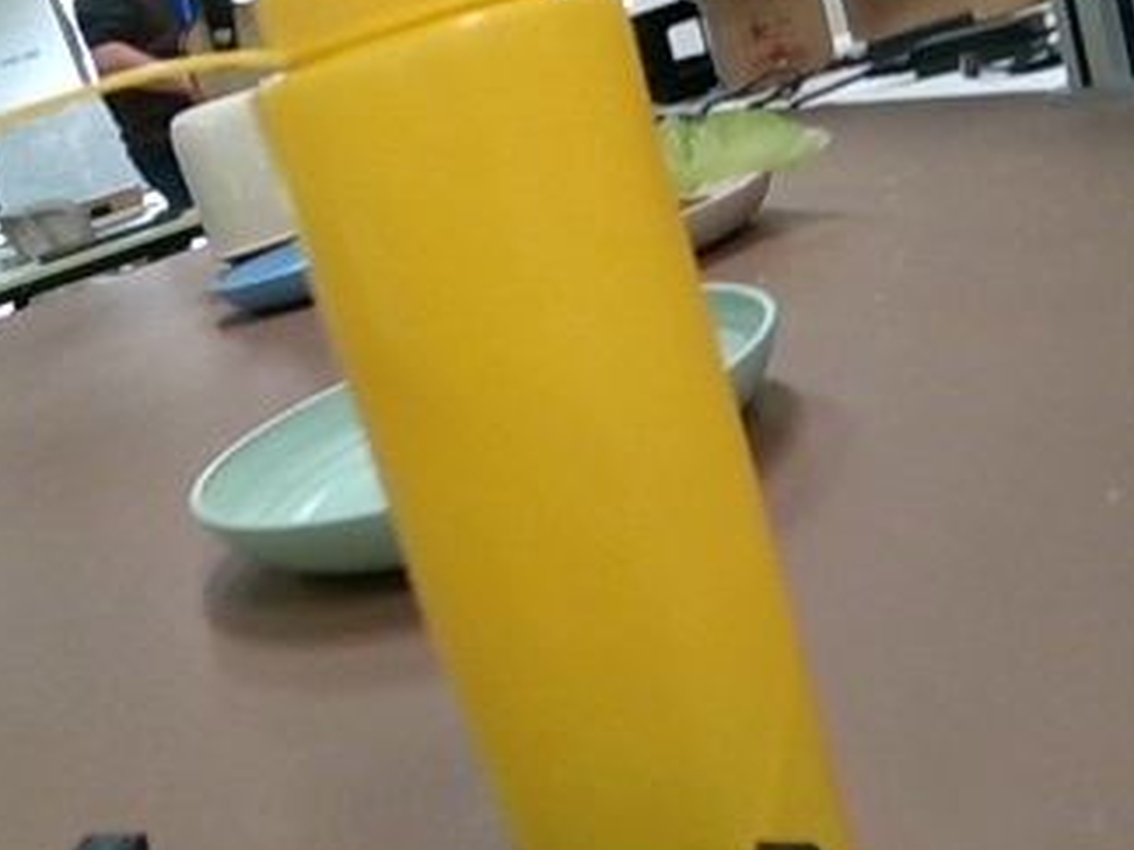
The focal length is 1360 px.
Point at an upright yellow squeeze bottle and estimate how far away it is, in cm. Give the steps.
Pixel: (540, 501)
Edge pixels: (350, 386), (698, 280)
Size in pixels = √((698 - 350)² + (386 - 280)²) = 364 px
Actual size ≈ 4.4 cm
Depth = focal length × actual size / size in pixels = 1360 × 4.4 / 364 = 16.4 cm
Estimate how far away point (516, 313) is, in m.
0.15
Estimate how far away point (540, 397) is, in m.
0.16
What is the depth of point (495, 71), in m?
0.15
